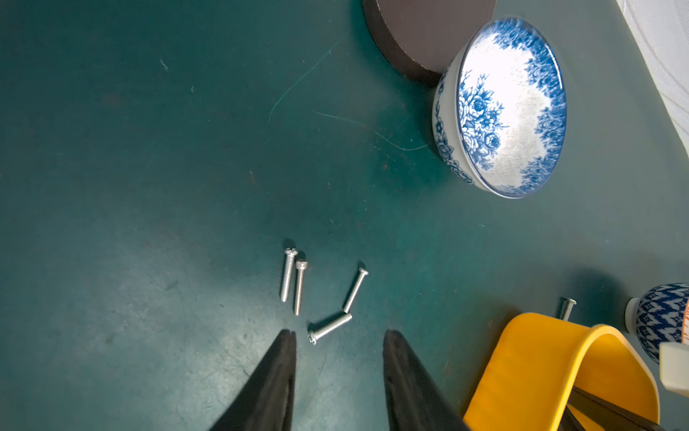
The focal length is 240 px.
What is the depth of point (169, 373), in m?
0.14
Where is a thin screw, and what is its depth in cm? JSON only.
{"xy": [314, 334], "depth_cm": 16.6}
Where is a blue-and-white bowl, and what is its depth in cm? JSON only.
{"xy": [498, 102], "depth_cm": 21.1}
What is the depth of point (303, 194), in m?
0.17
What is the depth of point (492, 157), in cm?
21.4
